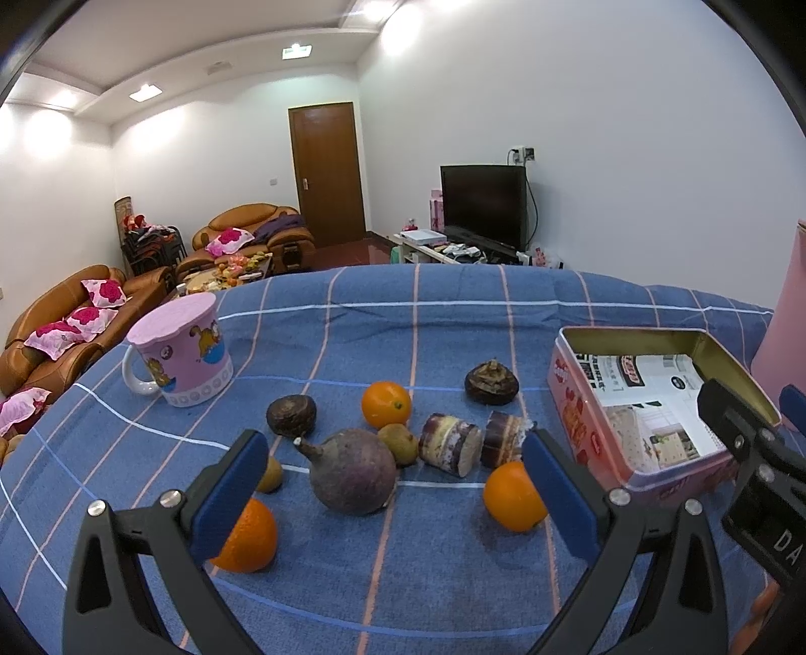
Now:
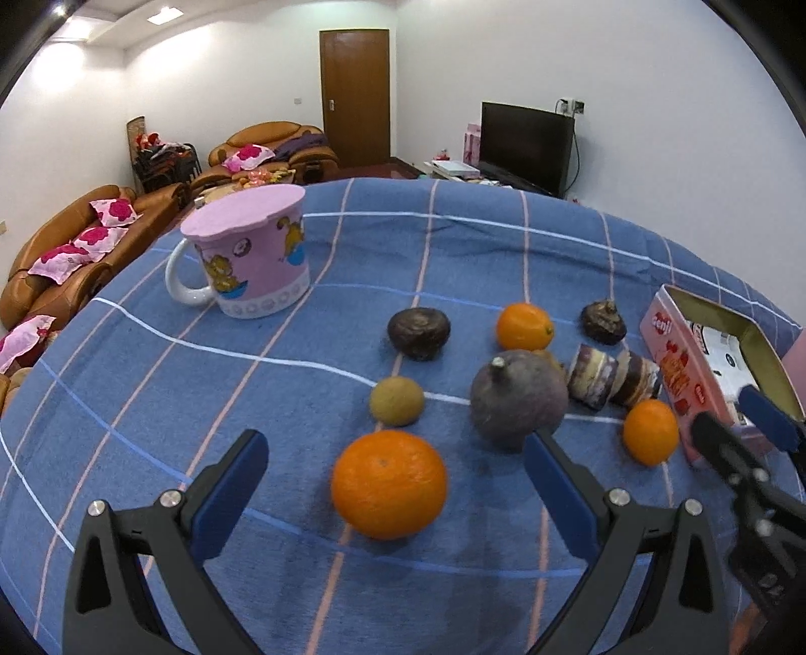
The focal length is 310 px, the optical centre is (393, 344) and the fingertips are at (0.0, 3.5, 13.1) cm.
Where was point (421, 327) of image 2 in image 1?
[284, 413]
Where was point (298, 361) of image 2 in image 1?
[206, 441]
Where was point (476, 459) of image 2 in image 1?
[319, 523]
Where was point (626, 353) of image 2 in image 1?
[491, 415]
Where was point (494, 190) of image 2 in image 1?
[393, 269]
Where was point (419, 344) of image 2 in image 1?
[283, 427]
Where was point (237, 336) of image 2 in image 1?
[172, 421]
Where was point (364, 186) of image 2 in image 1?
[279, 284]
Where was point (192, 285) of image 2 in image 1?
[143, 379]
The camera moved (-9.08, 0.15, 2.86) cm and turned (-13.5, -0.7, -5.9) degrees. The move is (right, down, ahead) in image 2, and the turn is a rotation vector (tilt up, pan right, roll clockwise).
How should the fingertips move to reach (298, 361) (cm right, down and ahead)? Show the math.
Match in image 1: (206, 441)
Lens distortion: too large to triangulate
Estimated depth ≈ 18.9 cm
Right of the camera ≈ -6.0 cm
Down from the camera ≈ 1.1 cm
Offset = (right, down, depth) − fingertips = (-6.0, 1.1, 18.9) − (0.0, 3.5, 13.1) = (-6.0, -2.4, 5.8) cm
Is that point where the fingertips would close? no
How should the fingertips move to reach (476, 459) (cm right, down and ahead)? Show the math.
Match in image 1: (319, 523)
Lens distortion: too large to triangulate
Estimated depth ≈ 14.5 cm
Right of the camera ≈ 4.2 cm
Down from the camera ≈ 5.8 cm
Offset = (right, down, depth) − fingertips = (4.2, 5.8, 14.5) − (0.0, 3.5, 13.1) = (4.2, 2.3, 1.4) cm
Is that point where the fingertips would close? no
